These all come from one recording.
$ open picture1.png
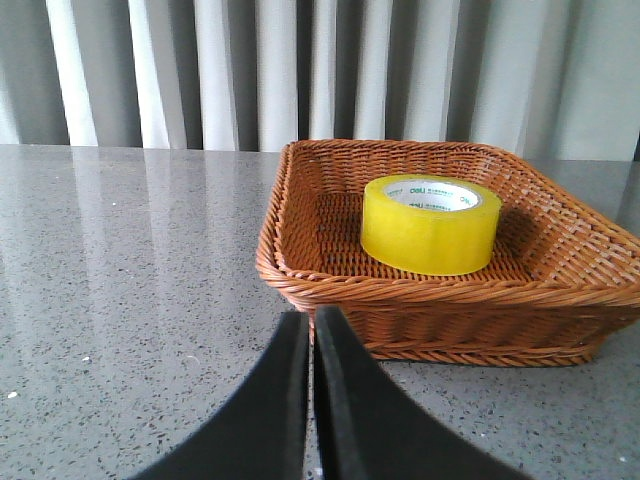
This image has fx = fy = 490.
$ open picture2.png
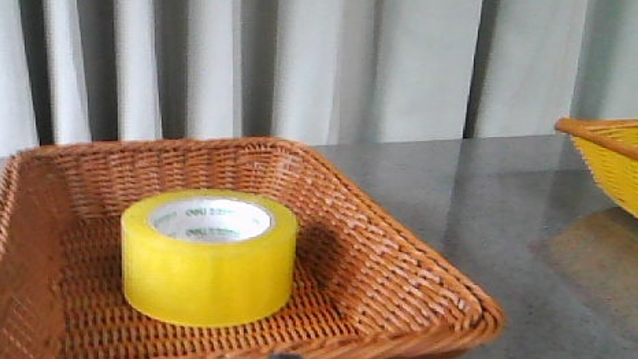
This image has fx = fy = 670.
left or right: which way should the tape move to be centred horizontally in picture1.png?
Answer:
Left
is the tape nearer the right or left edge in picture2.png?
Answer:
Left
